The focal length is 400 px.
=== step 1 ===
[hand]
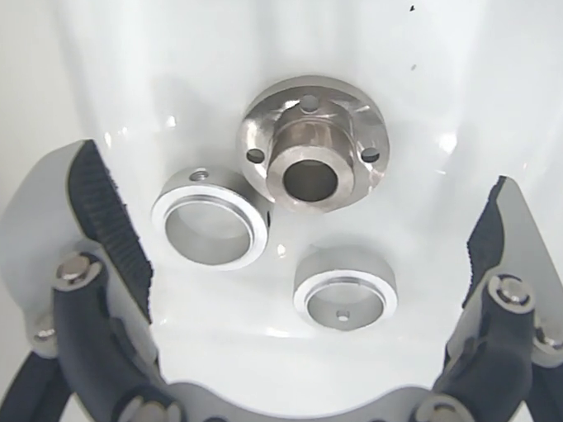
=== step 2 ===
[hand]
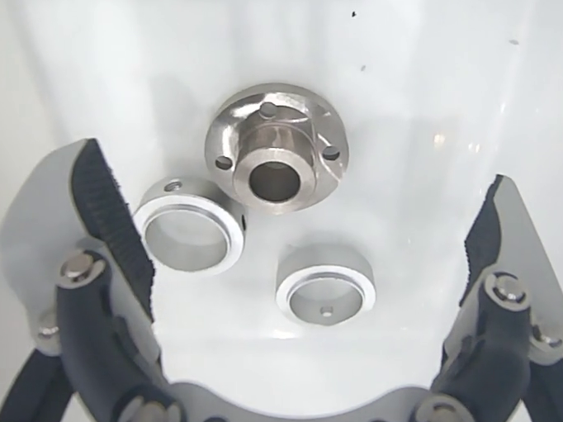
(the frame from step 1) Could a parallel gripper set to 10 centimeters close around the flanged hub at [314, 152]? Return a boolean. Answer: True
